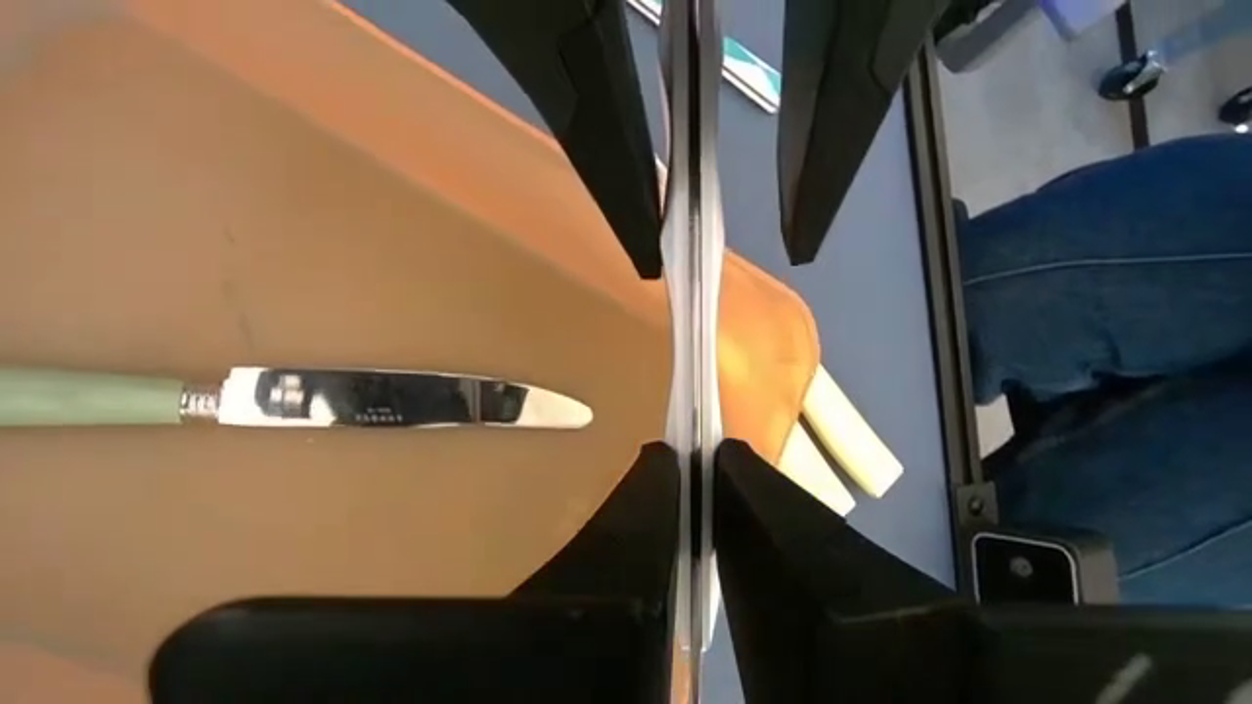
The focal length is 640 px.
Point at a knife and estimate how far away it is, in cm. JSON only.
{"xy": [267, 397], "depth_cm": 19.0}
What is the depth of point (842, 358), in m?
0.276
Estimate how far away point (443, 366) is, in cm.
21.3
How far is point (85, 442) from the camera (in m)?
0.175
